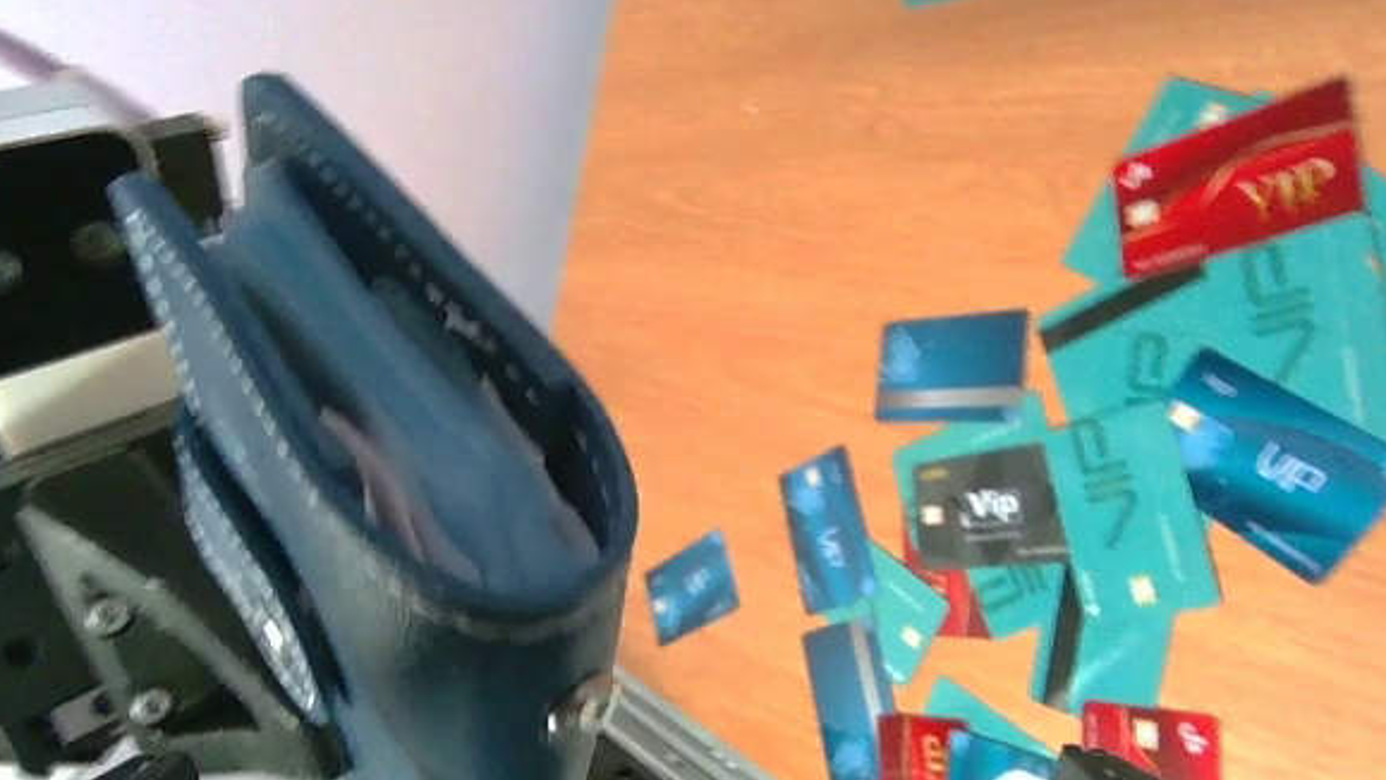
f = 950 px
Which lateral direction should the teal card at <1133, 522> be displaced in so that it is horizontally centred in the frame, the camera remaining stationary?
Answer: Left
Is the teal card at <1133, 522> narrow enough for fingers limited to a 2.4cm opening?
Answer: No
